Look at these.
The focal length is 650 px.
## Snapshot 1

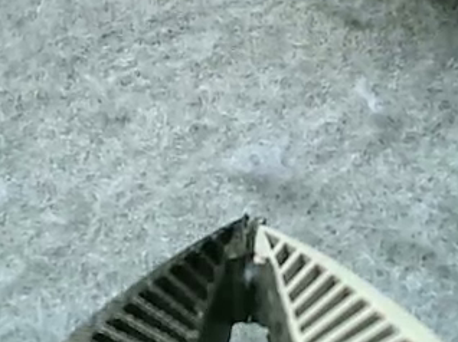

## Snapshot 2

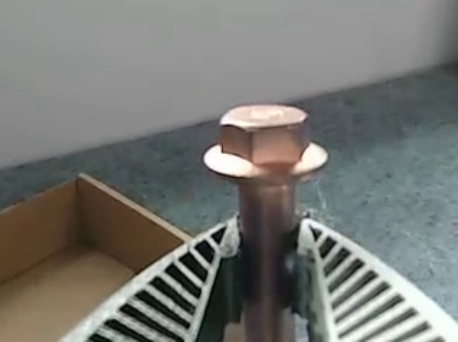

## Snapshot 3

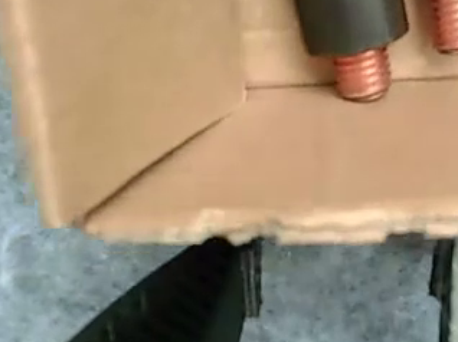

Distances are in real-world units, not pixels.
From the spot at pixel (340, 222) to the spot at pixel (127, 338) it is 4.3 cm.
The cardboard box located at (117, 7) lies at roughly 7.1 cm from the camera.
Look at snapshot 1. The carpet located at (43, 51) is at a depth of 20.5 cm.
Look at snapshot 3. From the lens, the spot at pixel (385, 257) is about 12.4 cm away.
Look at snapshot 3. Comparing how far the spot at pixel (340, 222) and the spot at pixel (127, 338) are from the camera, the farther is the spot at pixel (127, 338).
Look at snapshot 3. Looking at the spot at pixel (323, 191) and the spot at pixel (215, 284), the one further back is the spot at pixel (215, 284).
